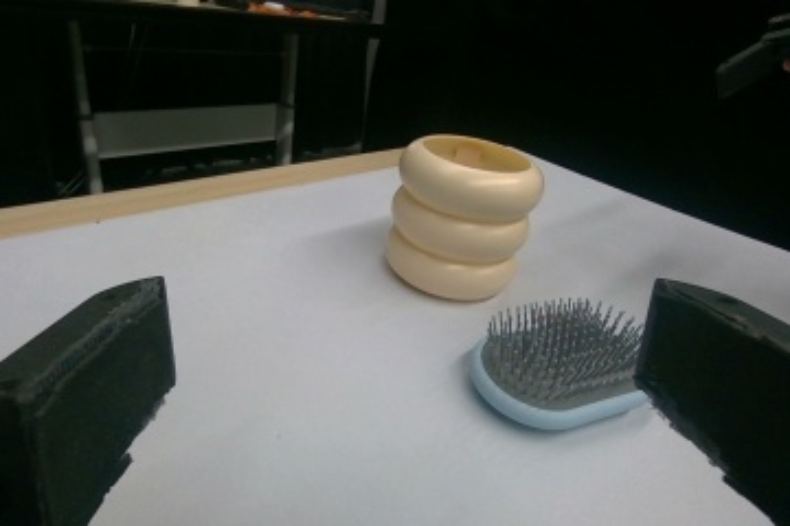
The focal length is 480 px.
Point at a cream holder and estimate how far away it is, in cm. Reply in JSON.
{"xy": [470, 191], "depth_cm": 30.2}
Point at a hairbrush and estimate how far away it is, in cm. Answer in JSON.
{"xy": [554, 356], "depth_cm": 27.1}
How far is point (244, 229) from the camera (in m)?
0.397
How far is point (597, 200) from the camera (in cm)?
58.5
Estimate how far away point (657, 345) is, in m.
0.087
